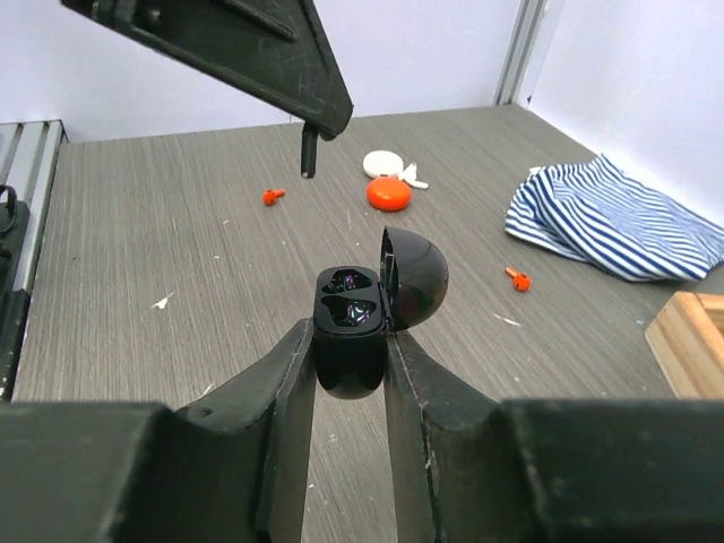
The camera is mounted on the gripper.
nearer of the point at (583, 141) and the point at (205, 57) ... the point at (205, 57)
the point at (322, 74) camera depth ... 16 cm
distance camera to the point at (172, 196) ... 48 cm
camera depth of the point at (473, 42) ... 73 cm
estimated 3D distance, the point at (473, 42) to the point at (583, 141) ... 24 cm
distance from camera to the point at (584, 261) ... 45 cm
